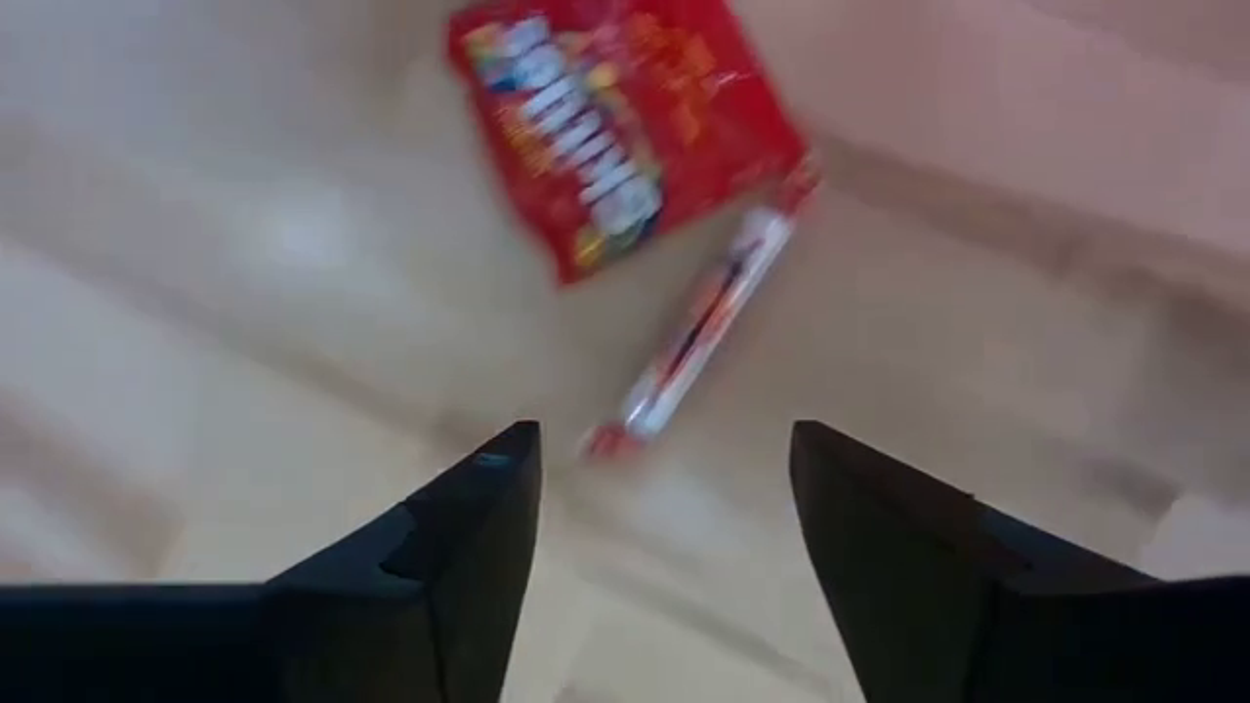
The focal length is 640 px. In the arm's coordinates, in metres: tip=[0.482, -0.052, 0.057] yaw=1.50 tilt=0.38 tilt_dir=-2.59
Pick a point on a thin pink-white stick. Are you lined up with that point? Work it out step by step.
Thin pink-white stick: at (700, 323)
Where the gripper would land: (716, 406)
Offset right in the image ≈ -0.005 m
Offset up in the image ≈ 0.023 m
Image right, in the arm's axes = (cos(yaw), sin(yaw)) = (cos(1.50), sin(1.50)) = (0.071, 0.997)
Image up, in the arm's axes = (-sin(yaw), cos(yaw)) = (-0.997, 0.071)
Move = offset right × image right + offset up × image up = -0.005 × (0.071, 0.997) + 0.023 × (-0.997, 0.071) = (-0.023, -0.003) m
New position = tip + move = (0.482, -0.052) + (-0.023, -0.003) = (0.459, -0.055) m
Distance to move = √((-0.023)² + (-0.003)²) = 0.023 m
Lined up (within 0.02 m)? 0.023 ≥ 0.02, so no
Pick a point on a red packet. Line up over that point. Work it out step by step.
Red packet: at (625, 127)
Where the gripper would land: (716, 406)
Offset right in the image ≈ -0.023 m
Offset up in the image ≈ 0.073 m
Image right, in the arm's axes = (cos(yaw), sin(yaw)) = (cos(1.50), sin(1.50)) = (0.071, 0.997)
Image up, in the arm's axes = (-sin(yaw), cos(yaw)) = (-0.997, 0.071)
Move = offset right × image right + offset up × image up = -0.023 × (0.071, 0.997) + 0.073 × (-0.997, 0.071) = (-0.074, -0.018) m
New position = tip + move = (0.482, -0.052) + (-0.074, -0.018) = (0.408, -0.070) m
Distance to move = √((-0.074)² + (-0.018)²) = 0.076 m
Lined up already (within 0.02 m)? 0.076 ≥ 0.02, so no
